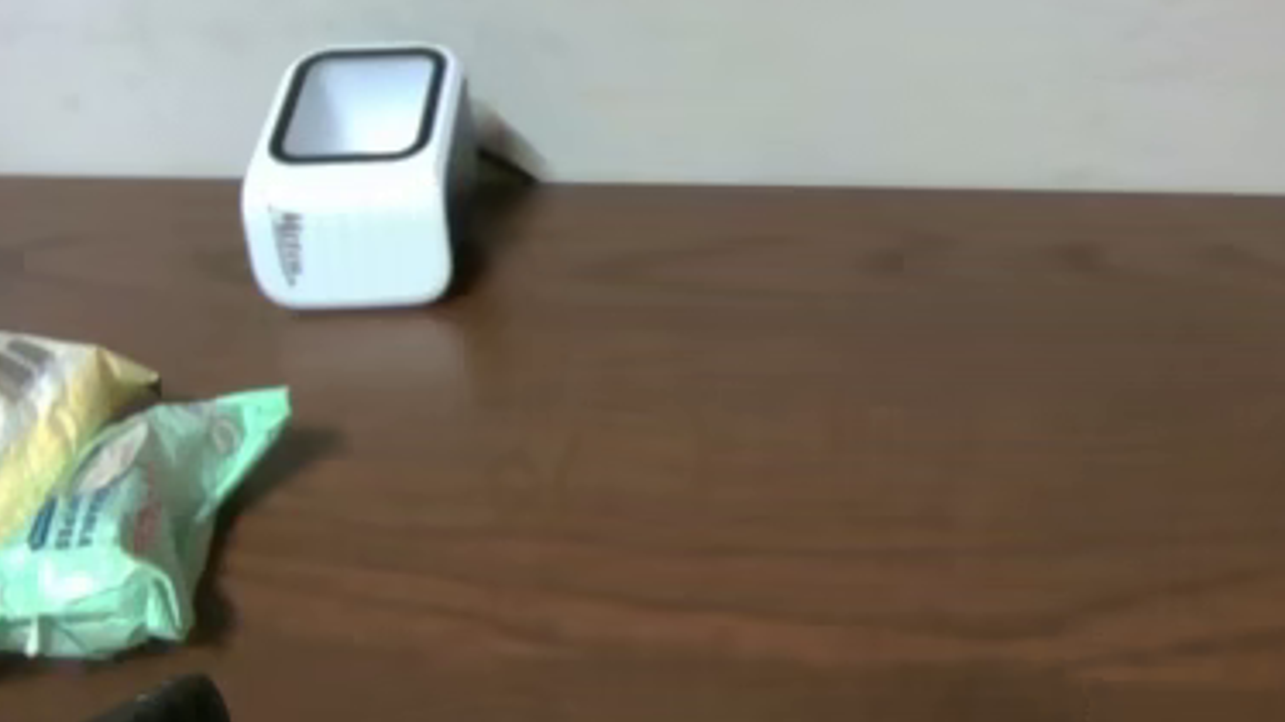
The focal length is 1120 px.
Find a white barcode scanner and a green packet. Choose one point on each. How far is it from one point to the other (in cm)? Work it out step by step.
White barcode scanner: at (362, 163), depth: about 47.6 cm
Green packet: at (80, 589), depth: about 30.4 cm
Gap in the image plane: about 14.8 cm
Depth gap = 47.6 - 30.4 = 17.2 cm
Straight-line distance = sqrt(gap in the image plane^2 + depth gap^2) = sqrt(14.8^2 + 17.2^2) = 22.7 cm
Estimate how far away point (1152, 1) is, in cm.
54.1
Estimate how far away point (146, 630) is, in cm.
31.4
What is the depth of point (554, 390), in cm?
44.2
